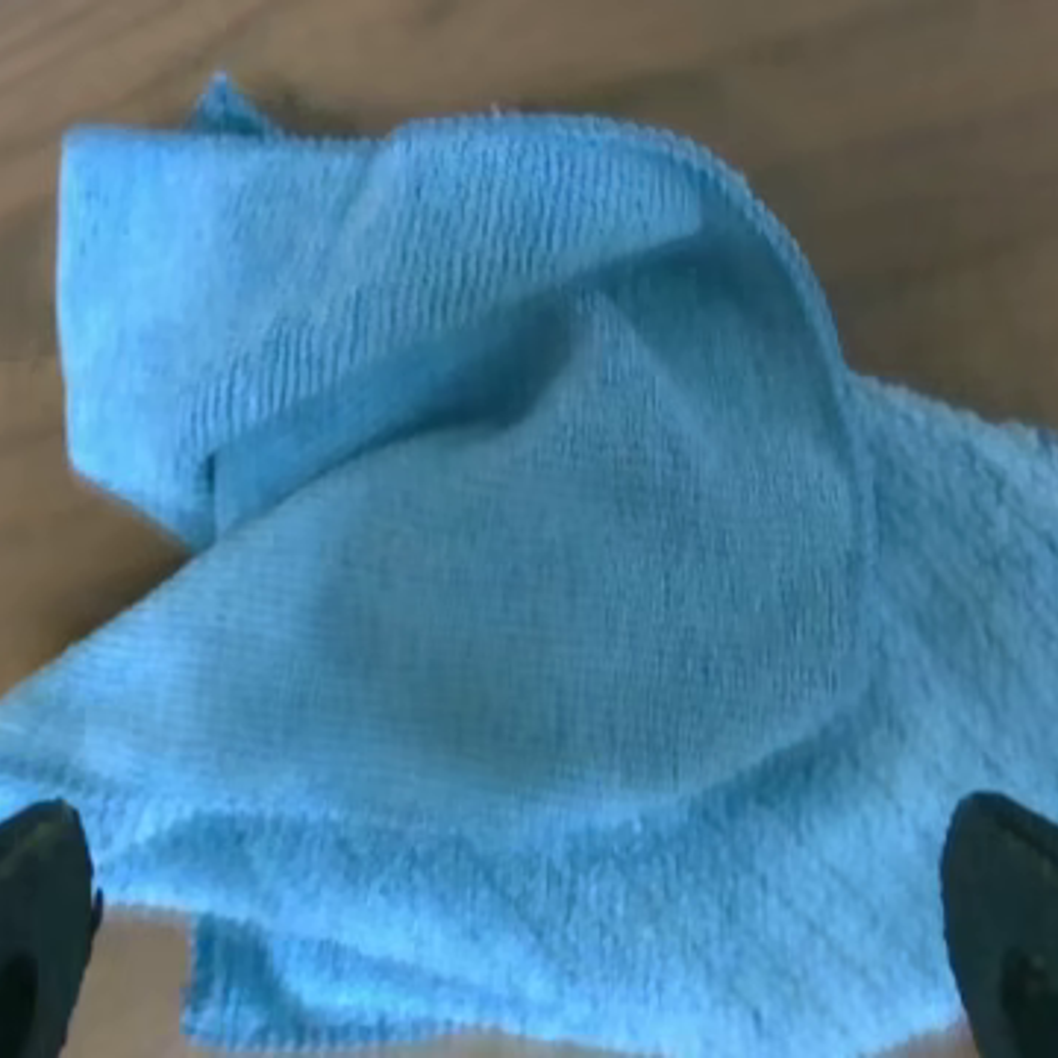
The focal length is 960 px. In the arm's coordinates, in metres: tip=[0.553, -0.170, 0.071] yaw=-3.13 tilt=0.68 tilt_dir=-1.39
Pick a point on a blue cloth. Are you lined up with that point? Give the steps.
Blue cloth: pixel (642, 603)
Where the gripper would land if lowered vertically: (540, 842)
Gap right in the picture ≈ 0.015 m
Gap up in the picture ≈ 0.033 m
Picture right, in the arm's axes = (cos(yaw), sin(yaw)) = (cos(-3.13), sin(-3.13)) = (-1.000, -0.012)
Picture up, in the arm's axes = (-sin(yaw), cos(yaw)) = (0.012, -1.000)
Move = gap right * picture right + gap up * picture up = 0.015 * (-1.000, -0.012) + 0.033 * (0.012, -1.000) = (-0.015, -0.033) m
Goal = tip + move = (0.553, -0.170) + (-0.015, -0.033) = (0.538, -0.203) m
Length of the move = sqrt((-0.015)^2 + (-0.033)^2) = 0.036 m
Lined up (within 0.02 m)? 0.036 >= 0.02, so no
